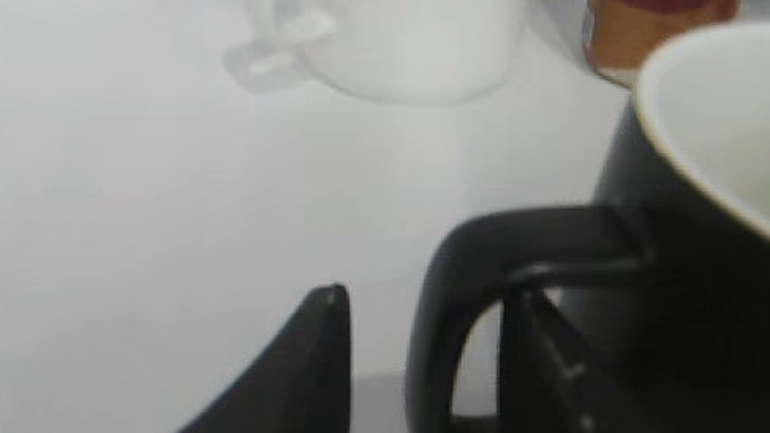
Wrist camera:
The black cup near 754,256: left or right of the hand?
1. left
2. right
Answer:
2
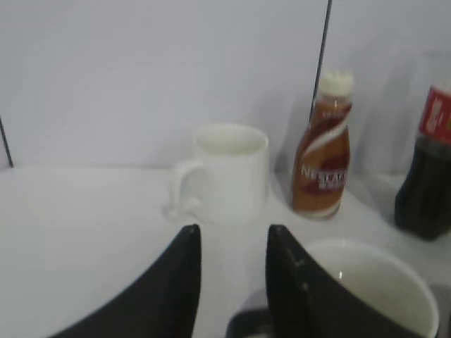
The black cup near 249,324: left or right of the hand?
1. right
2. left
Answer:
1
